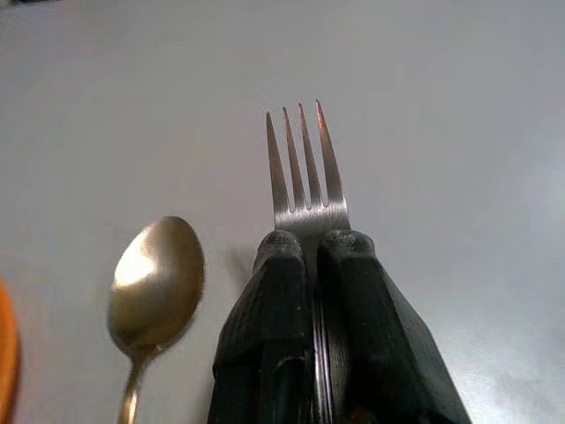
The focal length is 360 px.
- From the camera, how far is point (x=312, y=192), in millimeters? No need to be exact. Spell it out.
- One hundred eighteen millimetres
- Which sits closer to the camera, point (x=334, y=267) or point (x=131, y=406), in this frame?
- Point (x=334, y=267)
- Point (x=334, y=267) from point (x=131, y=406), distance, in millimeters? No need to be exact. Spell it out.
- Ninety-three millimetres
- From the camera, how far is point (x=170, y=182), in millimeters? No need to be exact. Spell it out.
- Two hundred four millimetres
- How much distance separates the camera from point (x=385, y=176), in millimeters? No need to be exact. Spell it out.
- One hundred eighty-nine millimetres
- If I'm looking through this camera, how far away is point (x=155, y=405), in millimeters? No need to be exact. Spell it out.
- One hundred twenty millimetres
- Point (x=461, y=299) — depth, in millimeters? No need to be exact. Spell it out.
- One hundred thirty-seven millimetres
